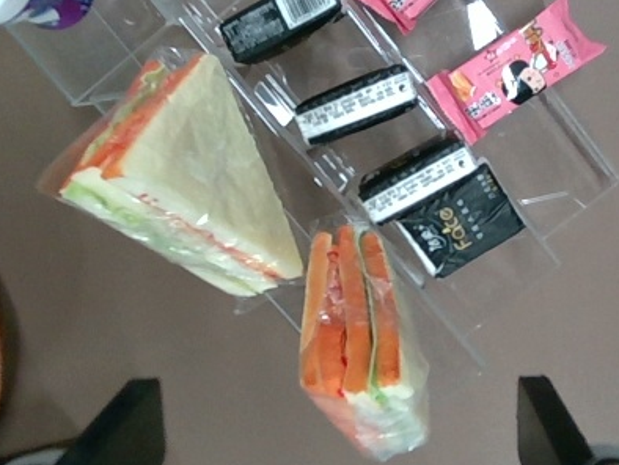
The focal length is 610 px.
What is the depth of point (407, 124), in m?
0.492
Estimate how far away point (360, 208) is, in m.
0.380
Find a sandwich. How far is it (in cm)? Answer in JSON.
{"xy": [173, 173], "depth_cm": 27.4}
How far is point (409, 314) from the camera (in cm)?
33.4
